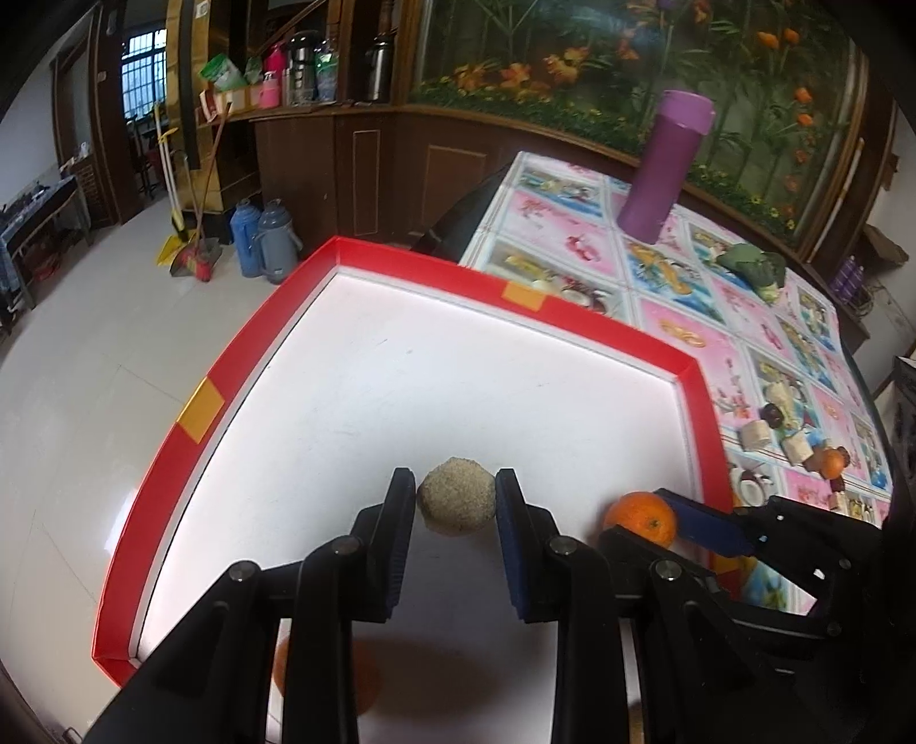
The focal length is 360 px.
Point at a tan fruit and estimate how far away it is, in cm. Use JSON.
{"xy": [457, 504], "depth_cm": 11.2}
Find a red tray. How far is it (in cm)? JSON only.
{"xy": [395, 258], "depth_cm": 20.7}
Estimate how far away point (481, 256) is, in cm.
27.0
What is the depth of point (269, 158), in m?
1.093
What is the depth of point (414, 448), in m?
0.156
